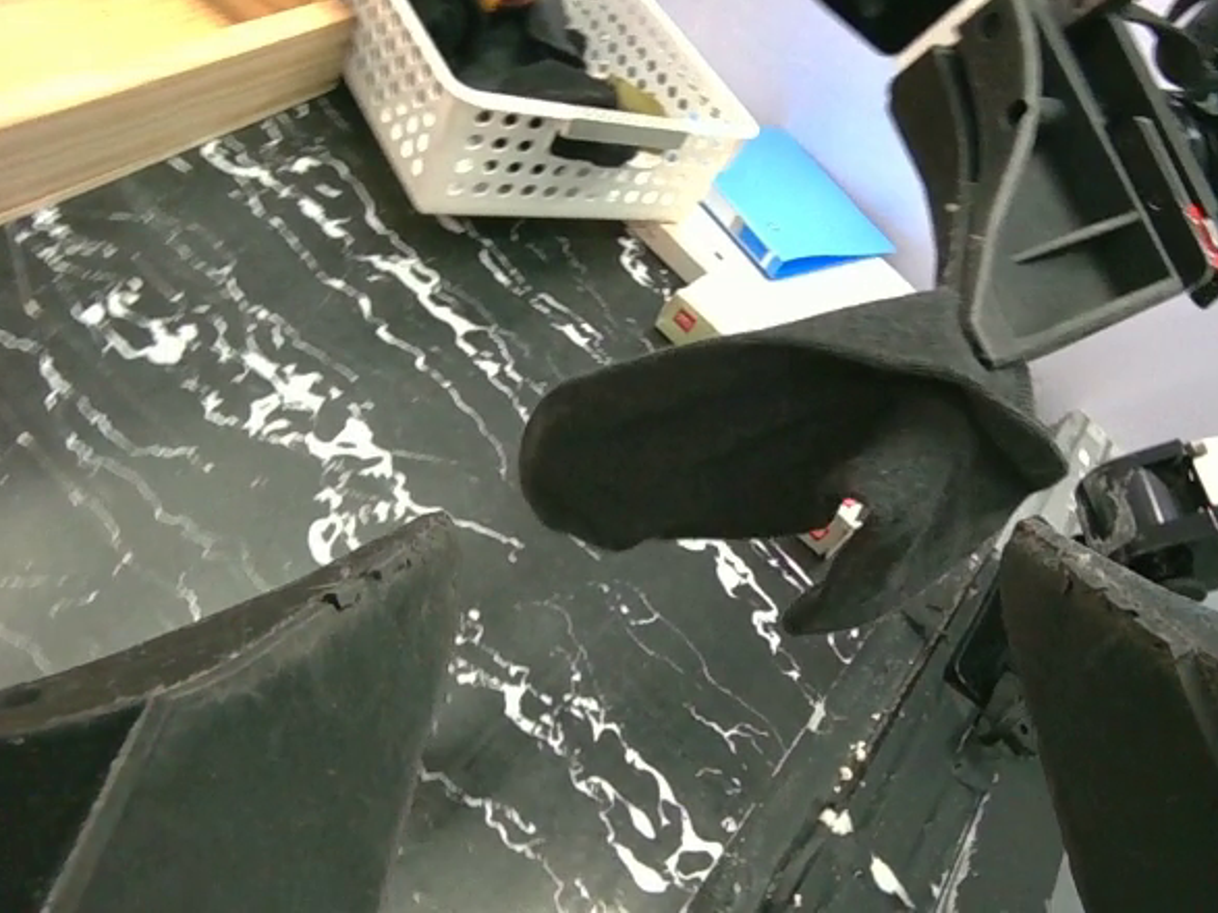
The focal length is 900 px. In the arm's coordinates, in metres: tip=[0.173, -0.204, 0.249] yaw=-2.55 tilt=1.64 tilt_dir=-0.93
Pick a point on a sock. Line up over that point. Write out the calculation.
Sock: at (712, 440)
Going straight down, the gripper lands at: (340, 907)
Offset right in the picture ≈ 0.021 m
Offset up in the picture ≈ 0.068 m
Picture right, in the arm's axes = (cos(yaw), sin(yaw)) = (cos(-2.55), sin(-2.55)) = (-0.830, -0.558)
Picture up, in the arm's axes = (-sin(yaw), cos(yaw)) = (0.558, -0.830)
Move = offset right · picture right + offset up · picture up = 0.021 · (-0.830, -0.558) + 0.068 · (0.558, -0.830) = (0.021, -0.068) m
New position = tip + move = (0.173, -0.204) + (0.021, -0.068) = (0.194, -0.272) m
Distance to move = √(0.021² + (-0.068)²) = 0.071 m
Already lined up (within 0.02 m)? 0.071 ≥ 0.02, so no
